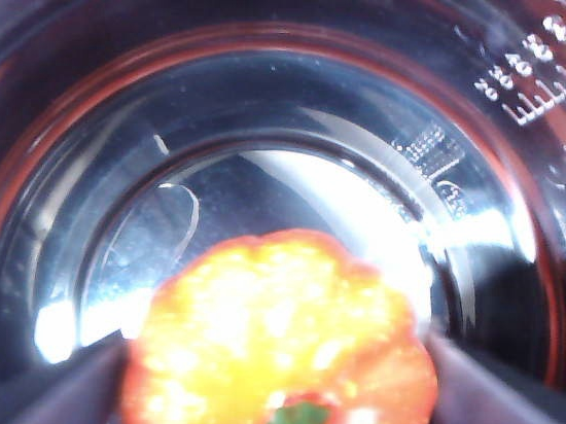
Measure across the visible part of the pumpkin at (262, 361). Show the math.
Real span ≈ 6.4 cm
Endpoints: (130, 361), (431, 361)
Apparent span = 431 - 130 = 301 px
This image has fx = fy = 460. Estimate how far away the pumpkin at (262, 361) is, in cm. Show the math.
Distance from the camera = focal length · real span / apparent span = 460 · 6.4 / 301 = 9.8 cm
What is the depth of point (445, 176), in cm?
16.1
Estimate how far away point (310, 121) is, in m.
0.174
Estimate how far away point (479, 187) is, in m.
0.153
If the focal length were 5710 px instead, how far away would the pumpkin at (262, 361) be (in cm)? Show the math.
Distance from the camera = focal length · real span / apparent span = 5710 · 6.4 / 301 = 121.4 cm
